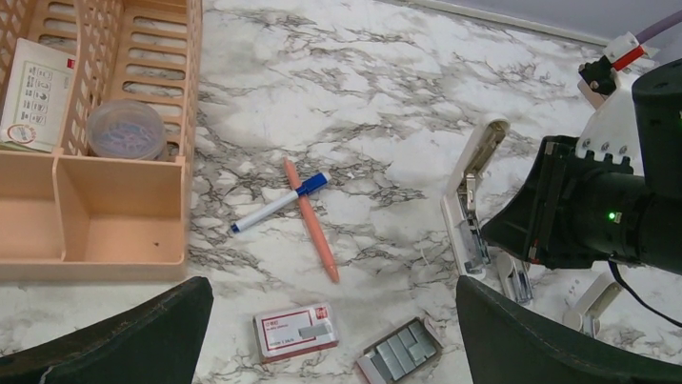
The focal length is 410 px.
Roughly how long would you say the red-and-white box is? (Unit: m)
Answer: Maybe 0.066 m.
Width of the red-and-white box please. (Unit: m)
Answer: I'd put it at 0.039 m.
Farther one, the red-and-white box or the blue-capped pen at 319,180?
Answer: The blue-capped pen is deeper.
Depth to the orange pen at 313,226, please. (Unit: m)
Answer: Depth: 0.406 m.
